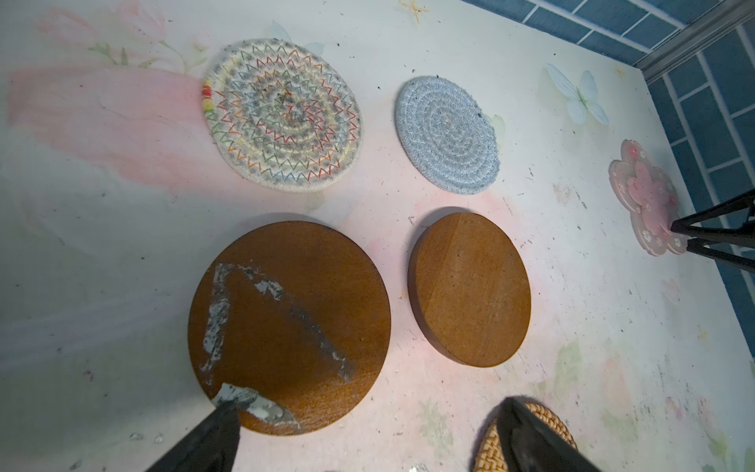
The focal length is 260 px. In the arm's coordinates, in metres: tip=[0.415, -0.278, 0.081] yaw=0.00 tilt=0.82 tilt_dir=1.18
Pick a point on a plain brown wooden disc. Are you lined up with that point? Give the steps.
Plain brown wooden disc: at (297, 345)
Where the gripper would land if it went straight down: (325, 383)
Error right in the image ≈ -0.016 m
Error up in the image ≈ 0.019 m
Image right, in the arm's axes = (cos(yaw), sin(yaw)) = (cos(0.00), sin(0.00)) = (1.000, 0.000)
Image up, in the arm's axes = (-sin(yaw), cos(yaw)) = (0.000, 1.000)
Move = error right × image right + error up × image up = -0.016 × (1.000, 0.000) + 0.019 × (0.000, 1.000) = (-0.016, 0.019) m
New position = tip + move = (0.415, -0.278) + (-0.016, 0.019) = (0.399, -0.259) m
Length of the move = √((-0.016)² + 0.019²) = 0.025 m
Lined up (within 0.02 m)? 0.025 ≥ 0.02, so no
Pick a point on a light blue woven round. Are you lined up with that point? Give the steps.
Light blue woven round: at (446, 135)
Where the gripper would land if it went straight down: (325, 383)
Error right in the image ≈ 0.101 m
Error up in the image ≈ 0.182 m
Image right, in the arm's axes = (cos(yaw), sin(yaw)) = (cos(0.00), sin(0.00)) = (1.000, 0.000)
Image up, in the arm's axes = (-sin(yaw), cos(yaw)) = (0.000, 1.000)
Move = error right × image right + error up × image up = 0.101 × (1.000, 0.000) + 0.182 × (0.000, 1.000) = (0.101, 0.182) m
New position = tip + move = (0.415, -0.278) + (0.101, 0.182) = (0.516, -0.096) m
Length of the move = √(0.101² + 0.182²) = 0.208 m
Lined up (within 0.02 m)? 0.208 ≥ 0.02, so no
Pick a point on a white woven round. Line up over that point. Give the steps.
White woven round: at (279, 104)
Where the gripper would land if it went straight down: (325, 383)
Error right in the image ≈ -0.038 m
Error up in the image ≈ 0.164 m
Image right, in the arm's axes = (cos(yaw), sin(yaw)) = (cos(0.00), sin(0.00)) = (1.000, 0.000)
Image up, in the arm's axes = (-sin(yaw), cos(yaw)) = (0.000, 1.000)
Move = error right × image right + error up × image up = -0.038 × (1.000, 0.000) + 0.164 × (0.000, 1.000) = (-0.038, 0.164) m
New position = tip + move = (0.415, -0.278) + (-0.038, 0.164) = (0.377, -0.114) m
Length of the move = √((-0.038)² + 0.164²) = 0.168 m
Lined up to begin with (within 0.02 m)? 0.168 ≥ 0.02, so no
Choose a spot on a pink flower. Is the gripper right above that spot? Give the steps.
Pink flower: at (61, 23)
Where the gripper would land if it went straight down: (325, 383)
Error right in the image ≈ -0.149 m
Error up in the image ≈ 0.175 m
Image right, in the arm's axes = (cos(yaw), sin(yaw)) = (cos(0.00), sin(0.00)) = (1.000, 0.000)
Image up, in the arm's axes = (-sin(yaw), cos(yaw)) = (0.000, 1.000)
Move = error right × image right + error up × image up = -0.149 × (1.000, 0.000) + 0.175 × (0.000, 1.000) = (-0.149, 0.175) m
New position = tip + move = (0.415, -0.278) + (-0.149, 0.175) = (0.266, -0.103) m
Length of the move = √((-0.149)² + 0.175²) = 0.230 m
Lined up (within 0.02 m)? 0.230 ≥ 0.02, so no
